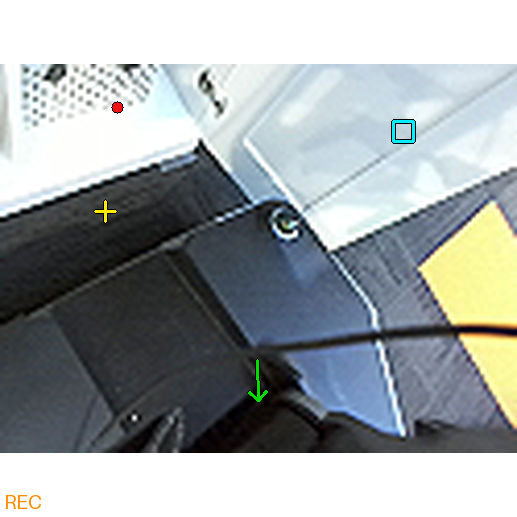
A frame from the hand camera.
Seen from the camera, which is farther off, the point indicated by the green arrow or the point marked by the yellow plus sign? The point marked by the yellow plus sign is further.
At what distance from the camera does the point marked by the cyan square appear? Maybe 570 mm.
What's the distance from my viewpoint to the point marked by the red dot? Somewhere near 742 mm.
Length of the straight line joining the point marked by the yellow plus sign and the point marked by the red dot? It's about 212 mm.
